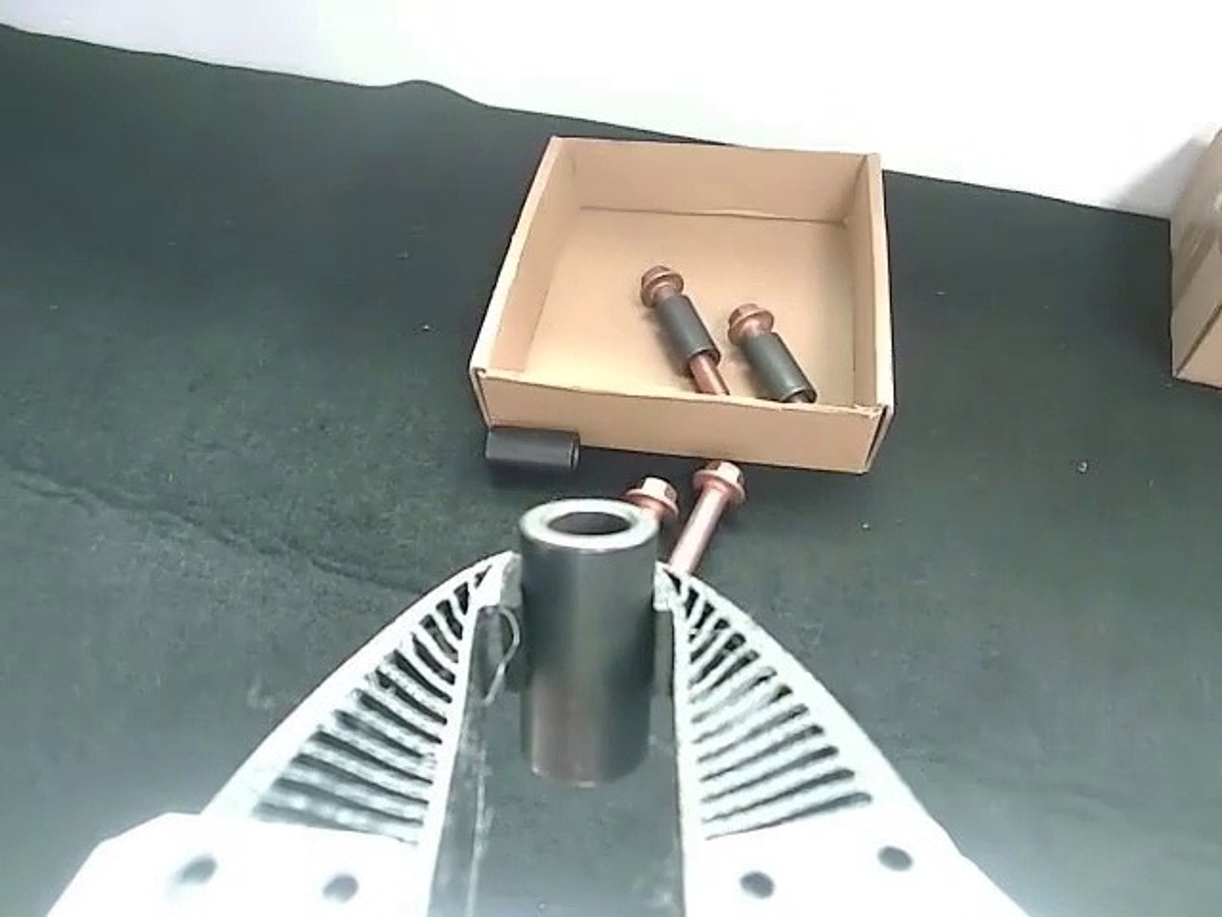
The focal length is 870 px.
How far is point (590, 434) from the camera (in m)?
0.348
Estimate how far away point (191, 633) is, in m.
0.327
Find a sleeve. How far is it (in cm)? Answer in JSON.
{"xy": [587, 667], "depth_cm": 12.4}
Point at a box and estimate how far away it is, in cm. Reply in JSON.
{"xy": [611, 289], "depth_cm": 42.0}
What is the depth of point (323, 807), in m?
0.085
